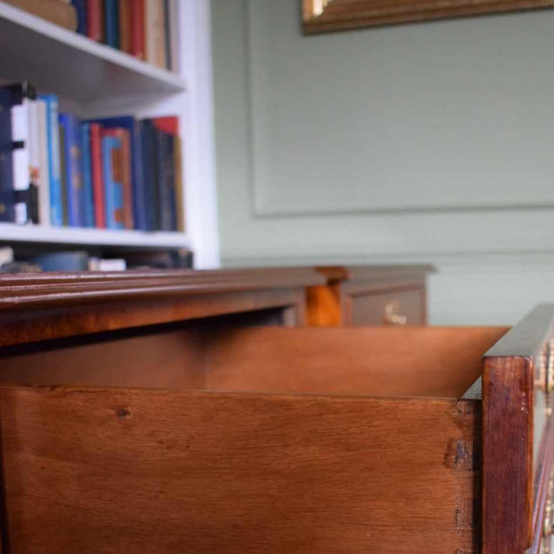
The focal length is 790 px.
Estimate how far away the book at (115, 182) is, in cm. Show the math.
Opposite edges: (111, 135), (114, 229)
Real size ≈ 19.5 cm
Size in pixels = √((114 - 111)² + (229 - 135)²) = 94 px
Depth = focal length · real size / size in pixels = 790 · 19.5 / 94 = 163.9 cm
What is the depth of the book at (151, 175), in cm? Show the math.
Opposite edges: (148, 120), (151, 230)
Real size ≈ 24.6 cm
Size in pixels = √((151 - 148)² + (230 - 120)²) = 110 px
Depth = focal length · real size / size in pixels = 790 · 24.6 / 110 = 176.7 cm
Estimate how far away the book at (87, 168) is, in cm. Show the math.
Opposite edges: (83, 122), (89, 227)
Real size ≈ 21.0 cm
Size in pixels = √((89 - 83)² + (227 - 122)²) = 105 px
Depth = focal length · real size / size in pixels = 790 · 21.0 / 105 = 158.0 cm
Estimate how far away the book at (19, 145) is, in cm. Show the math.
Opposite edges: (19, 84), (19, 223)
Real size ≈ 23.9 cm
Size in pixels = 223 - 84 = 139 px
Depth = focal length · real size / size in pixels = 790 · 23.9 / 139 = 135.8 cm
